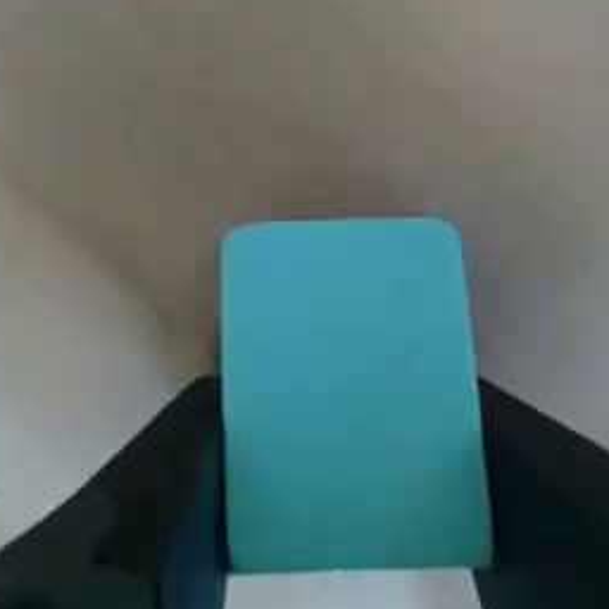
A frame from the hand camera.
> To grasp the teal block at (348, 393), what opening width is needed? Reply in plain English.
The teal block at (348, 393) is approximately 0.029 metres in width.
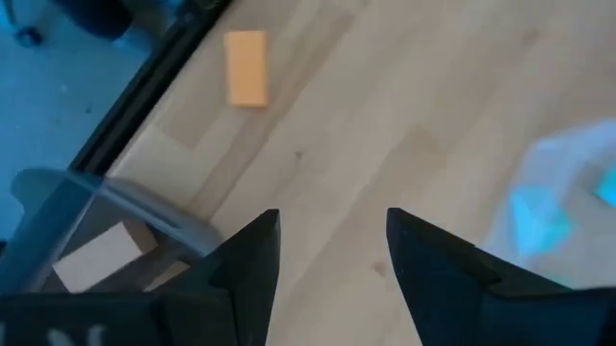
> To grasp the orange block at (246, 66), what opening width is needed? Reply in plain English.
The orange block at (246, 66) is approximately 0.035 metres in width.
